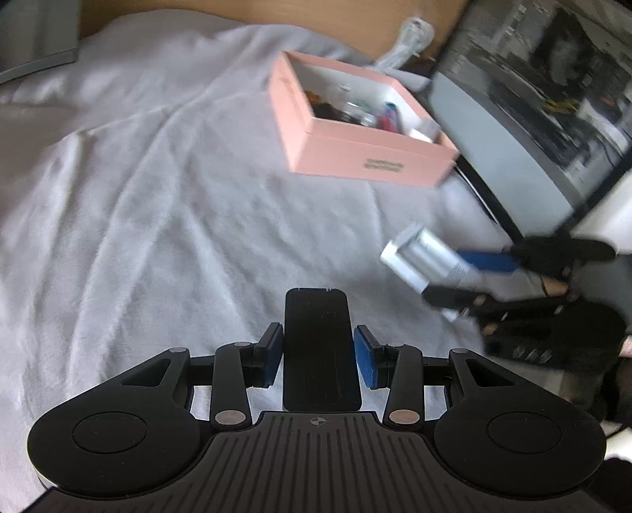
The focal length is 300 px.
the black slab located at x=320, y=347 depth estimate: 12.6 centimetres
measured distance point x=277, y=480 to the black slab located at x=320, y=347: 8.4 centimetres
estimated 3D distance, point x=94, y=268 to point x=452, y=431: 22.8 centimetres
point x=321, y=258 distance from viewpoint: 24.1 centimetres
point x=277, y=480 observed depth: 4.3 centimetres
